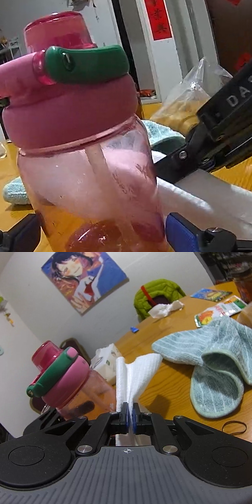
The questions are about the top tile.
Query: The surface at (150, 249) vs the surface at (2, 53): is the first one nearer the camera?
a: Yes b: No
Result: a
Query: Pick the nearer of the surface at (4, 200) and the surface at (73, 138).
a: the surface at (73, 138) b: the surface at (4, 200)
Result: a
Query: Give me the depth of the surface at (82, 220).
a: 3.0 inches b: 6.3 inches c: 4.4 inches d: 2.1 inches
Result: c
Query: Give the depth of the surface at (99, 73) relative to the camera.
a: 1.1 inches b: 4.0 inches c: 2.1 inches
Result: b
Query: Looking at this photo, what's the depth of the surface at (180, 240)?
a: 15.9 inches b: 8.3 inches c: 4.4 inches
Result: c
